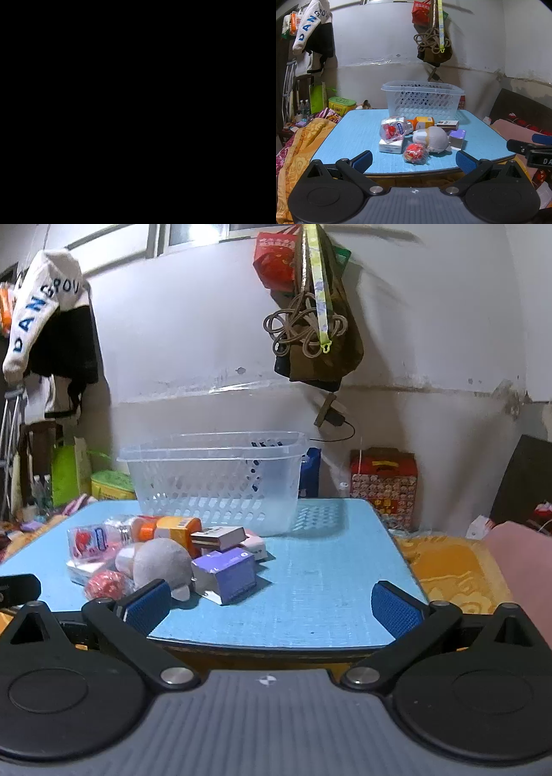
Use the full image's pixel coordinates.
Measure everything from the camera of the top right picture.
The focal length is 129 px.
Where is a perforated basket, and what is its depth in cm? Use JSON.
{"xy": [422, 101], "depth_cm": 41.0}
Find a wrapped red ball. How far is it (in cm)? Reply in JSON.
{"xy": [414, 153], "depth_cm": 25.4}
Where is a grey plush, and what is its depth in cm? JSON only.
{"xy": [433, 138], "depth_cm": 28.0}
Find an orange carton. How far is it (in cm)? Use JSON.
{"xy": [425, 122], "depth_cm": 35.4}
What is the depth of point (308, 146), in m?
0.596
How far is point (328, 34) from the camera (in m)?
0.793
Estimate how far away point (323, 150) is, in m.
0.269
